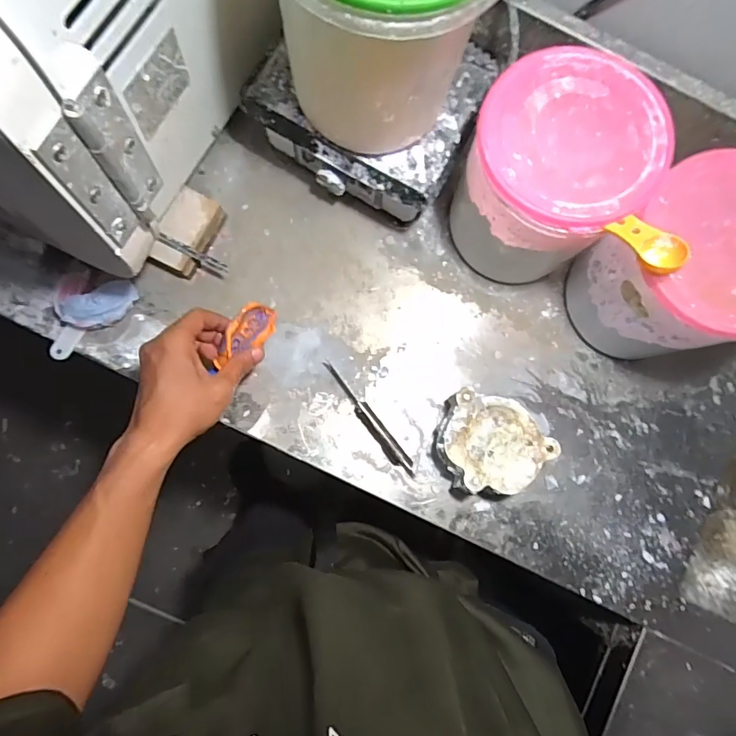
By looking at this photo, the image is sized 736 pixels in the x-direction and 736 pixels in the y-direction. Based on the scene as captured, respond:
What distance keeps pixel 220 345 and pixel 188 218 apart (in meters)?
0.148

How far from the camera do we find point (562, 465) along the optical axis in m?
0.512

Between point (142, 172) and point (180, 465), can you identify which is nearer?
point (142, 172)

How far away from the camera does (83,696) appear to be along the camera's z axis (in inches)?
12.29

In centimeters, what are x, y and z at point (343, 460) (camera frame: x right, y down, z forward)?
(-2.6, 10.2, 50.1)

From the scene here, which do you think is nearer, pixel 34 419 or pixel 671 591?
pixel 671 591

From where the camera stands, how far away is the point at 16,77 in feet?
0.793

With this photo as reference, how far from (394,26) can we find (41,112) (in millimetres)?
207

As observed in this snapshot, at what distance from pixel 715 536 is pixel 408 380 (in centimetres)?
72.1

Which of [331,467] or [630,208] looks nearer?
[630,208]

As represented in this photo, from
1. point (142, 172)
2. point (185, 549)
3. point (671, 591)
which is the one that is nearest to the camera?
point (142, 172)

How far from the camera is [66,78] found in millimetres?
267

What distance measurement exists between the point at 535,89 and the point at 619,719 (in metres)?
0.622

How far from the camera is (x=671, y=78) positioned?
467mm

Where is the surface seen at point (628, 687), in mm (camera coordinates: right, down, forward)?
(280, 344, 472)

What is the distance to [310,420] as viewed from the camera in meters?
0.507

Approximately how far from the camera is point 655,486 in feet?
1.667

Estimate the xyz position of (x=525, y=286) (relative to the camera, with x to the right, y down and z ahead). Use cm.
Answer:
(18.1, -9.3, 53.7)

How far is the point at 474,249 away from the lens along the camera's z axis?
52.7 cm

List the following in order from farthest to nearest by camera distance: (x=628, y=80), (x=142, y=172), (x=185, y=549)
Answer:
(x=185, y=549) > (x=628, y=80) > (x=142, y=172)

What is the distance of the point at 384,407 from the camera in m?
0.516

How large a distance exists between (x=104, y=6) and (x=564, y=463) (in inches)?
21.73

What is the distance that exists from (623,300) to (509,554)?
0.284 metres
